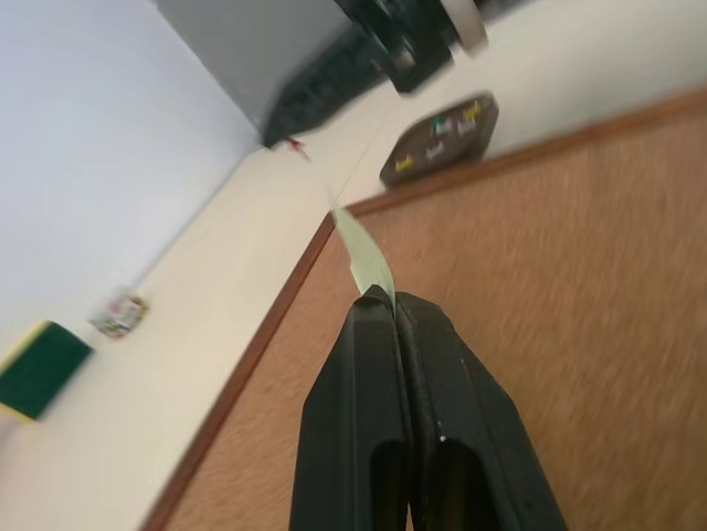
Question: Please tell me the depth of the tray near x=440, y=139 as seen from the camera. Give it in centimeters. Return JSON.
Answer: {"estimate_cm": 32.2}

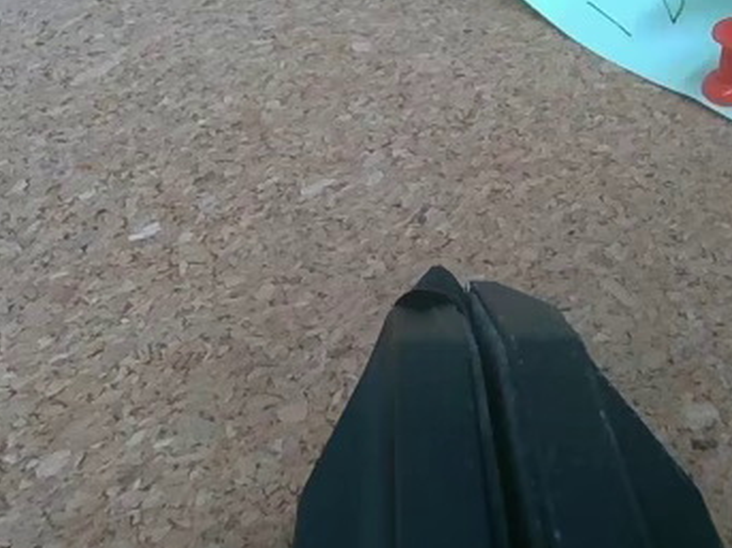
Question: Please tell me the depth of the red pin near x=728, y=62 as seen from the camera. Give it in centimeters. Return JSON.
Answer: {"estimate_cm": 13.1}

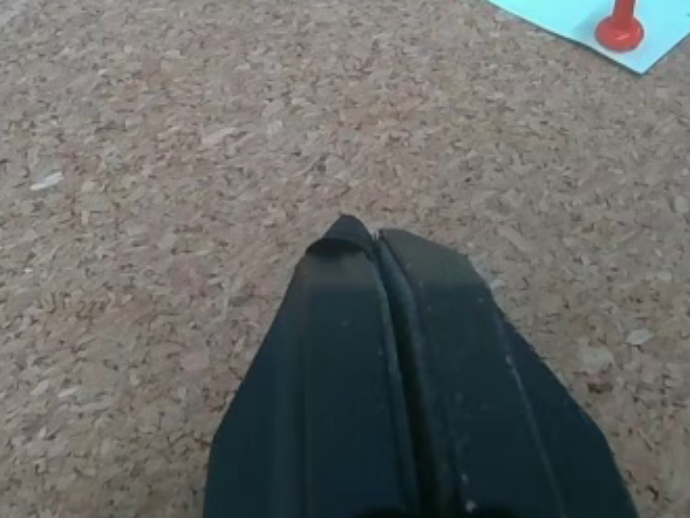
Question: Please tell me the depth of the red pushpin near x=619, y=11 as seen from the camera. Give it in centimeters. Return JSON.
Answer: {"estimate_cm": 13.4}

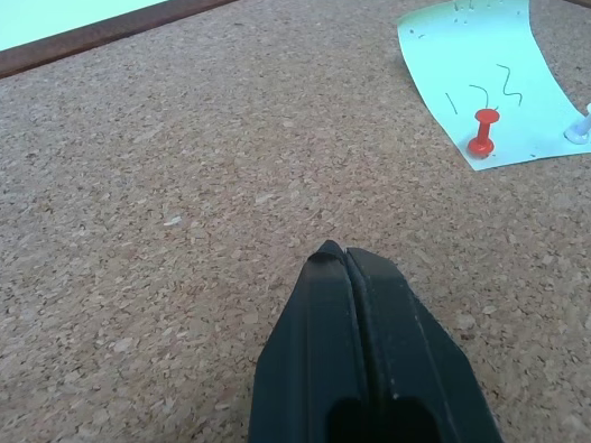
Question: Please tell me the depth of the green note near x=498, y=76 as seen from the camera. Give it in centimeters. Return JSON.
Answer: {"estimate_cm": 16.6}

